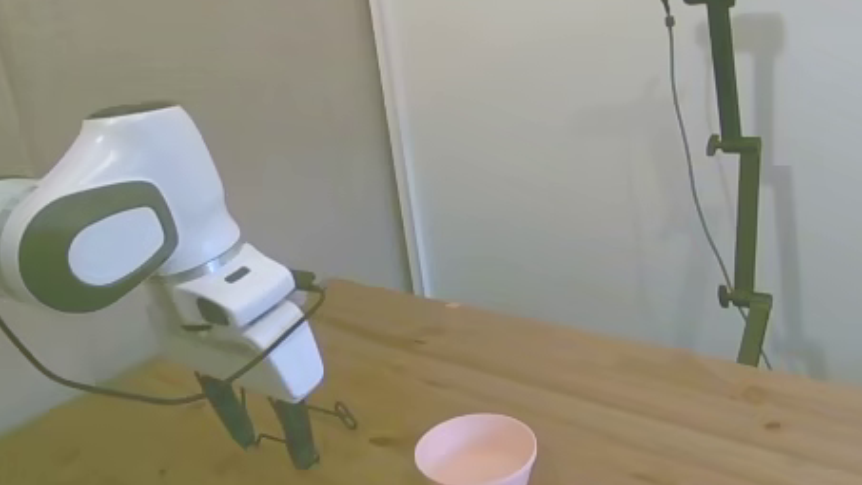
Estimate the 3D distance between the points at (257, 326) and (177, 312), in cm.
7.6
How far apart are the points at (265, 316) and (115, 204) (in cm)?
14.4
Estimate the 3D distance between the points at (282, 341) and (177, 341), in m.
0.158
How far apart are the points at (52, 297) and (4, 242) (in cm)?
5.2
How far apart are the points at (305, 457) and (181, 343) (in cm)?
15.5
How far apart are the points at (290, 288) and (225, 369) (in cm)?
11.5
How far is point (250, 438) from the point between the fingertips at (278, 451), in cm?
4.1
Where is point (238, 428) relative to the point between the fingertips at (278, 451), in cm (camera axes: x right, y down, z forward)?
-4.1, -1.8, 1.3
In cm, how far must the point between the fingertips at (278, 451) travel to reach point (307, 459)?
4.9
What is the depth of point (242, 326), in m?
0.587
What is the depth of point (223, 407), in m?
0.713
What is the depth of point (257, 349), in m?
0.610
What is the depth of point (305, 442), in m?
0.668
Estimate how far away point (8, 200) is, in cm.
54.4
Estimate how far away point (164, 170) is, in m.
0.569
